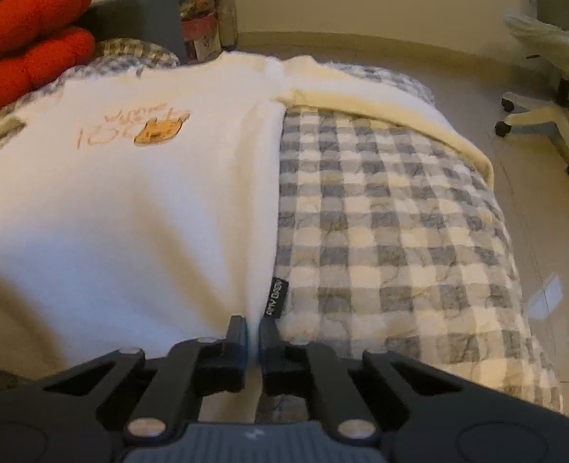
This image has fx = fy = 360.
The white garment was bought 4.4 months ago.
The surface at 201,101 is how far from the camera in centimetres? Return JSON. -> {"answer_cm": 38.5}
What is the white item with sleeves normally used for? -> It is normally worn as clothing on the upper body.
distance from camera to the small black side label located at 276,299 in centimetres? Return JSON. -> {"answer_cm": 18.5}
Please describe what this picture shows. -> A white long-sleeved top with an orange design on its front is spread over a grey-and-white checked cover, with a dark gripper in the foreground, red cushion-like objects at the upper left and a wheeled base on the floor at the upper right.
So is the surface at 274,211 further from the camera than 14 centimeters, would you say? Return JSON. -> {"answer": true}
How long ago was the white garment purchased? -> 4.4 months ago.
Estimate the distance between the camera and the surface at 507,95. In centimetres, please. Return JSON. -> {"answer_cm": 135.5}
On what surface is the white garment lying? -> A bed-like surface with a checked cover.
